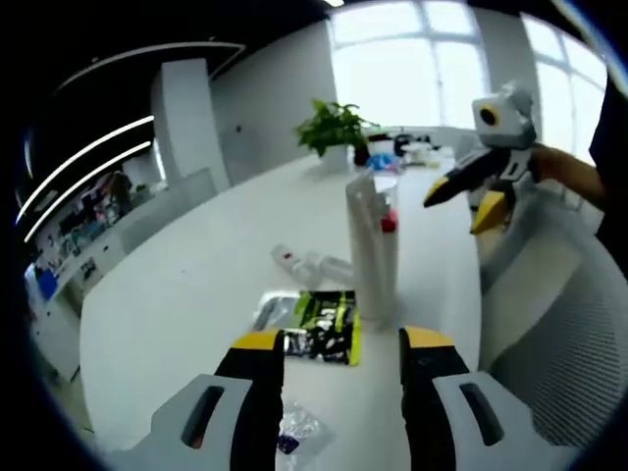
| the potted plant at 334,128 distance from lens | 0.845 m. |
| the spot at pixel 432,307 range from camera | 0.251 m. |
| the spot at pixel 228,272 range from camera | 0.386 m. |
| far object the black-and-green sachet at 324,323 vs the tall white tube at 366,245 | The black-and-green sachet. |
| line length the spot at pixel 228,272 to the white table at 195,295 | 0.087 m. |
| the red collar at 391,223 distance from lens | 0.208 m. |
